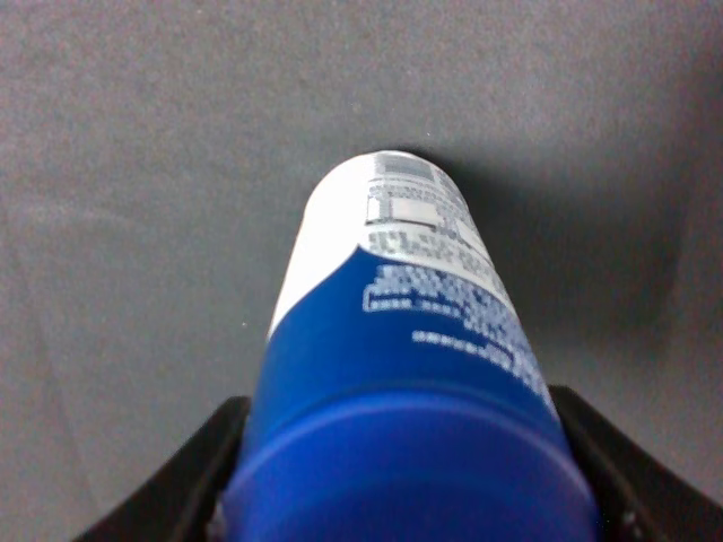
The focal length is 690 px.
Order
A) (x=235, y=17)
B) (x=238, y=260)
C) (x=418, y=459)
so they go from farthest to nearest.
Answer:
1. (x=238, y=260)
2. (x=235, y=17)
3. (x=418, y=459)

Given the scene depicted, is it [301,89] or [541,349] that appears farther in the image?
[541,349]

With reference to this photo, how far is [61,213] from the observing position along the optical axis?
22.1cm

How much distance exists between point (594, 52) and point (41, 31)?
0.539ft

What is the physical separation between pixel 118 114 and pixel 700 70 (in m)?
0.178

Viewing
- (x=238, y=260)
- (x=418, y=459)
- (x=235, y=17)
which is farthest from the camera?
(x=238, y=260)

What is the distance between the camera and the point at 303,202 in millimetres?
222

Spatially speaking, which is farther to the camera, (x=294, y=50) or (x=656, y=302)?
(x=656, y=302)

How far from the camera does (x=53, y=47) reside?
0.205 meters

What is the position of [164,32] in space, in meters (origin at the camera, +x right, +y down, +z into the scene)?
(-0.058, -0.069, 0.204)

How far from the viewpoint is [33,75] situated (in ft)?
0.679

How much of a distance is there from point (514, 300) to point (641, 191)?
0.176 ft

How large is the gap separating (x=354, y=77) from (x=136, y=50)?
0.065 m

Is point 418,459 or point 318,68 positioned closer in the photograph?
point 418,459

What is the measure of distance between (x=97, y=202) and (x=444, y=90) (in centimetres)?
11.5

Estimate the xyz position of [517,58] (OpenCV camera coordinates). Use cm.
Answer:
(4.8, -6.3, 20.9)

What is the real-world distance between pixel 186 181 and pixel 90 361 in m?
0.073

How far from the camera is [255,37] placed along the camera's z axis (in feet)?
0.673

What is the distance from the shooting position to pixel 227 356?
239mm

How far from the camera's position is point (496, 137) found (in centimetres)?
21.7

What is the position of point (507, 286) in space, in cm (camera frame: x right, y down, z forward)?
(5.0, 0.6, 23.3)

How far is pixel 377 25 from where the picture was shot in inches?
8.08

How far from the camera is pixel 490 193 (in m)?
0.223
